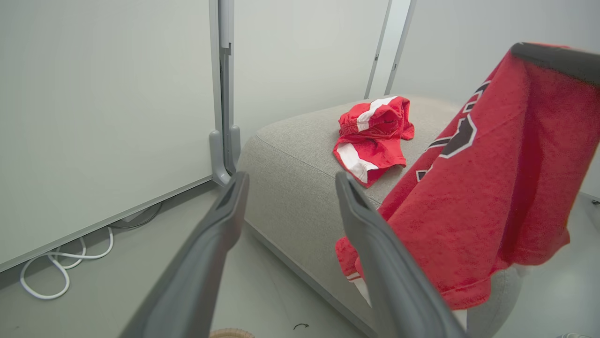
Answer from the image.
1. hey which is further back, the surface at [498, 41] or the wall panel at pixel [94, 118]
The surface at [498, 41].
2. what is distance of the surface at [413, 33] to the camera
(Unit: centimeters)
121.4 centimeters.
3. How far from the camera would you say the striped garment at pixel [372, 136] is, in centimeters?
44.9 centimeters.
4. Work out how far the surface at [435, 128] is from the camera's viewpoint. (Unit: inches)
22.7 inches.
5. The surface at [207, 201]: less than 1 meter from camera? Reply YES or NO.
YES.
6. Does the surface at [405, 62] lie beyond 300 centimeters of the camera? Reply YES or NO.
NO.
